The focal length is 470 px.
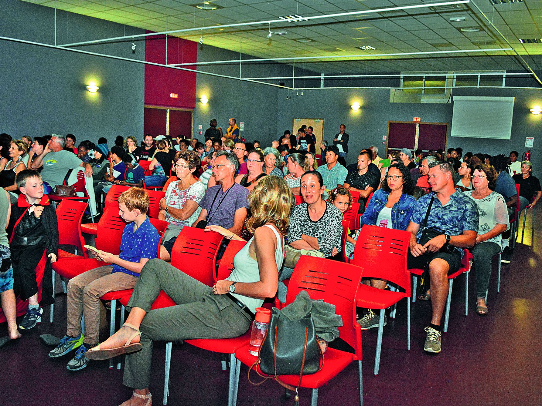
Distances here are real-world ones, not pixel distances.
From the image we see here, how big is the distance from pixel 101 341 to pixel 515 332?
3.38 m

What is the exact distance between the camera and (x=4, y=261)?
11.3 feet

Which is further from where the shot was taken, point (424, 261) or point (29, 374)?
point (424, 261)

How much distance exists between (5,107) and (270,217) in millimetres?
10048

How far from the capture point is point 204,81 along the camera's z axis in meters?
15.2

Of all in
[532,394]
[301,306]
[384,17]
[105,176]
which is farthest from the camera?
[384,17]

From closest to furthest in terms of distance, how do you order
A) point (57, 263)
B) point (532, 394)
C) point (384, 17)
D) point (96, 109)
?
point (532, 394), point (57, 263), point (384, 17), point (96, 109)

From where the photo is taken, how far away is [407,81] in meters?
16.5

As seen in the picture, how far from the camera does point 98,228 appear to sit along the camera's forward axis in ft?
12.7

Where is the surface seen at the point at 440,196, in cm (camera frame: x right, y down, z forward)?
(149, -6, 410)

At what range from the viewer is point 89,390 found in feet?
9.33

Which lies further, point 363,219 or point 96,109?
point 96,109

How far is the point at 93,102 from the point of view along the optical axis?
1215 cm

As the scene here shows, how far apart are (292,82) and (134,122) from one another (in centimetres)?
767

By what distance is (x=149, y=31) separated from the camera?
1301cm

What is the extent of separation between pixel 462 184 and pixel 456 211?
2728 mm

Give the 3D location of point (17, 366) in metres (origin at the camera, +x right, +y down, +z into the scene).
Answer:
(-1.67, 1.08, 3.13)

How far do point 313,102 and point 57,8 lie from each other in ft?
35.0

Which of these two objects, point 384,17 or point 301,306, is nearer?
point 301,306

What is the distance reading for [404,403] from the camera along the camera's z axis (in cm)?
283

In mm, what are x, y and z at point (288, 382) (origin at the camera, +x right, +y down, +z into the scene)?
(81, 839, 2192)

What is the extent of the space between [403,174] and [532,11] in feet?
21.8

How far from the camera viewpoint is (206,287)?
2774 mm
